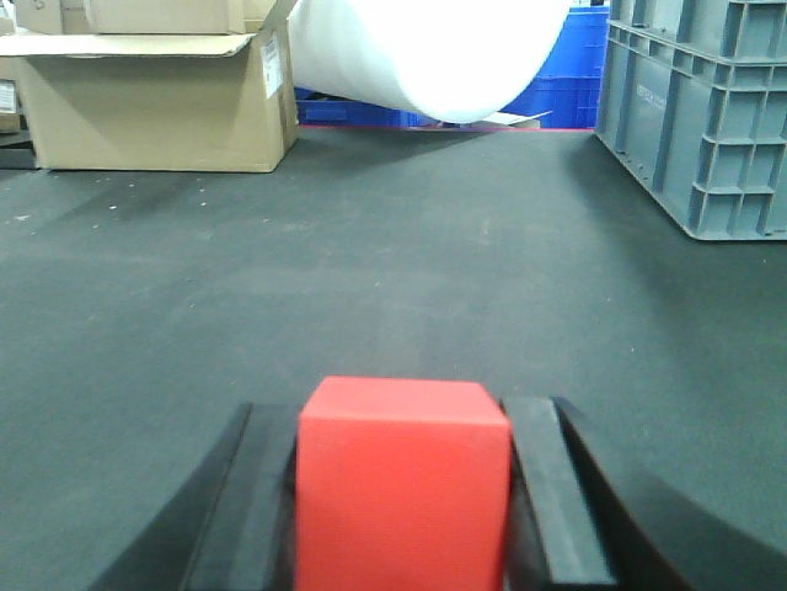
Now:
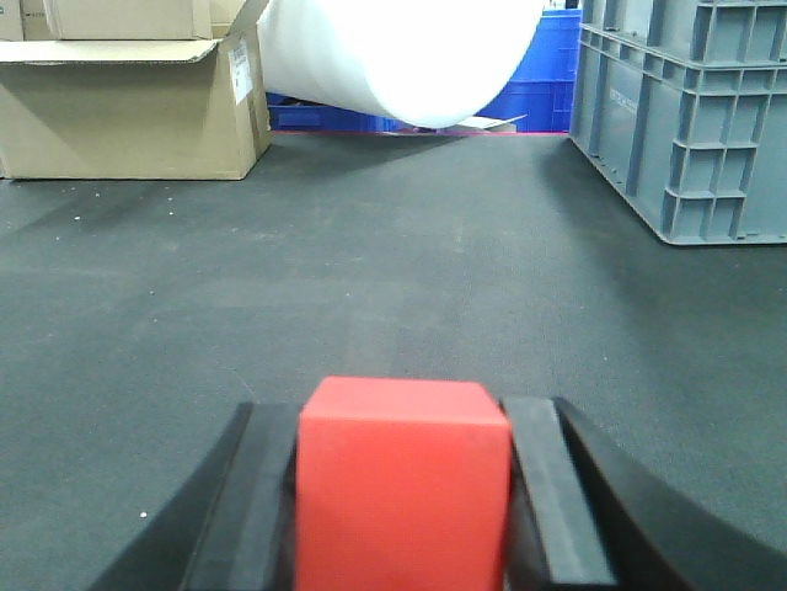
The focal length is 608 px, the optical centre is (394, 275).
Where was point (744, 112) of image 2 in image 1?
[774, 108]
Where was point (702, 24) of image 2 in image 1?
[734, 20]
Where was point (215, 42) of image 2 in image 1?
[249, 37]
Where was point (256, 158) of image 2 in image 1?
[284, 151]
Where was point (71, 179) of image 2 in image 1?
[106, 170]
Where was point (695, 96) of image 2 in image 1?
[725, 92]
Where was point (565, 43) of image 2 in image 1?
[591, 40]
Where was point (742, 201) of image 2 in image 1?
[770, 197]
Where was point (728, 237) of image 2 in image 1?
[756, 232]
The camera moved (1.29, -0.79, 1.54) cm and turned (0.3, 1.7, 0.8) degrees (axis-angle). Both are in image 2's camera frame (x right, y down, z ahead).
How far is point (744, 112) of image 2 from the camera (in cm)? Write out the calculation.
Match in image 1: (774, 108)
Lens distortion: small
With the camera's turn undone = (774, 108) rotated by (-0.3, -1.7, -0.8) degrees = (747, 109)
Shift in x = 747 - 744 = 3 px, too small to triangulate
Estimated depth ≈ 72.0 cm
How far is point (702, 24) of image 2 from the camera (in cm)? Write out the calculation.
Match in image 1: (734, 20)
Lens distortion: small
With the camera's turn undone = (734, 20) rotated by (-0.3, -1.7, -0.8) degrees = (707, 23)
Shift in x = 707 - 702 = 5 px, too small to triangulate
Estimated depth ≈ 69.6 cm
